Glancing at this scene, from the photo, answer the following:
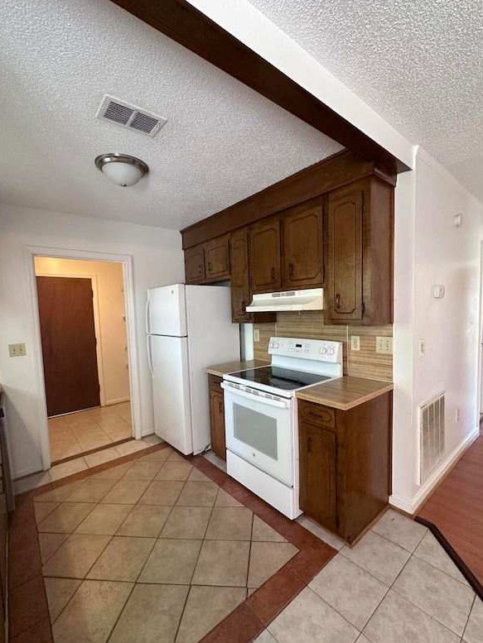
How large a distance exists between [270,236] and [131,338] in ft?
6.26

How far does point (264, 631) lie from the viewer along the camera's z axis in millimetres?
1286

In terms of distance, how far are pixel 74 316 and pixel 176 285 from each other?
2.46m

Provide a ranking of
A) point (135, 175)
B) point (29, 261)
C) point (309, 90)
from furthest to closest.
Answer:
point (29, 261)
point (135, 175)
point (309, 90)

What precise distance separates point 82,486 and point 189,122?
2.81 metres

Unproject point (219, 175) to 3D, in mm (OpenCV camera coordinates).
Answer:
(-153, -1045, 2178)

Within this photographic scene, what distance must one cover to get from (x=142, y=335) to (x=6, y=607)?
2314mm

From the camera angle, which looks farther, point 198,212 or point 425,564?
point 198,212

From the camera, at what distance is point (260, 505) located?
213 centimetres

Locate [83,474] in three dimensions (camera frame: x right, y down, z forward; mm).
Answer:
(-1440, 1403, 2673)

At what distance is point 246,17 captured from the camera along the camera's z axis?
982 millimetres

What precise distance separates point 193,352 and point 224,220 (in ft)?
4.33

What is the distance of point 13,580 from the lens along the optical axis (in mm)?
1607

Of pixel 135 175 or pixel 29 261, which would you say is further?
pixel 29 261

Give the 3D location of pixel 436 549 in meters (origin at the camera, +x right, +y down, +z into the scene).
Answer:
(1.15, 1.36, 1.68)

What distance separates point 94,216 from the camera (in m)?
3.03

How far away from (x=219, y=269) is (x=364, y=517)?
2.39 metres

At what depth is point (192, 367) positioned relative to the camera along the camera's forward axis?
2.84m

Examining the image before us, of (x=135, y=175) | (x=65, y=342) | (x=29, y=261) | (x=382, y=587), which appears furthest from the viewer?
(x=65, y=342)

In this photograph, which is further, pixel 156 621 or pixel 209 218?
pixel 209 218

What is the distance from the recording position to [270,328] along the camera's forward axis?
118 inches

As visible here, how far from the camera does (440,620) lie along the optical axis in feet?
4.26

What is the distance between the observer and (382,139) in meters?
1.61
